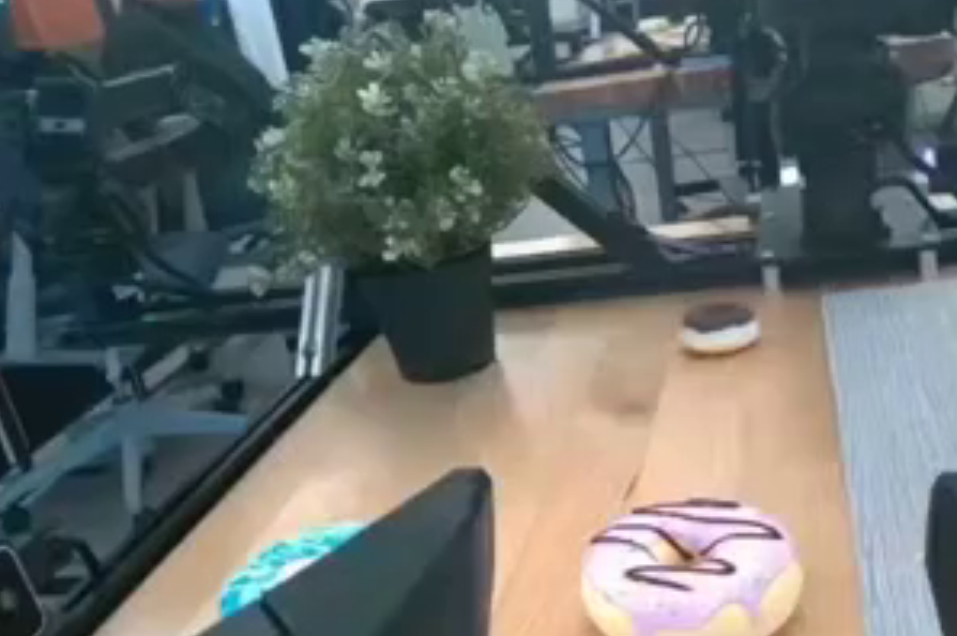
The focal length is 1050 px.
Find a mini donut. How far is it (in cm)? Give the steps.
Location: (688, 579)
Edge pixels: (582, 579), (801, 579)
Size in pixels = 801 − 582 = 219 px
Physical size ≈ 8.0 cm
Distance from the camera = focal length × physical size / size in pixels = 1050 × 8.0 / 219 = 38.4 cm
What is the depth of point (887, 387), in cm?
56.3
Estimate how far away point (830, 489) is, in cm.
47.2
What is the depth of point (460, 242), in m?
0.621
